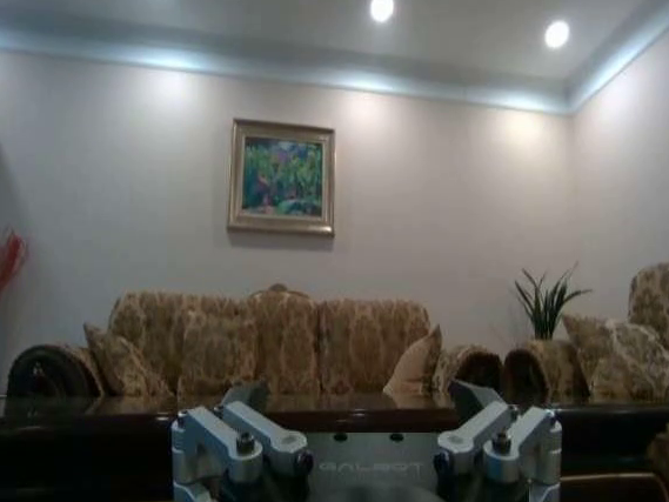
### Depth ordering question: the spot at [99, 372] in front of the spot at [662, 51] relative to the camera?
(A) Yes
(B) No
A

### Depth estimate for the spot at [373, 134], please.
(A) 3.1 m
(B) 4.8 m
A

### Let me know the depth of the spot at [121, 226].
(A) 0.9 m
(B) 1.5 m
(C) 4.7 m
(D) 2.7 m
D

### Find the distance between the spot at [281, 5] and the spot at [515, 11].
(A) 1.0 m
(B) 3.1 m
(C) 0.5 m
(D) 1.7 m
D

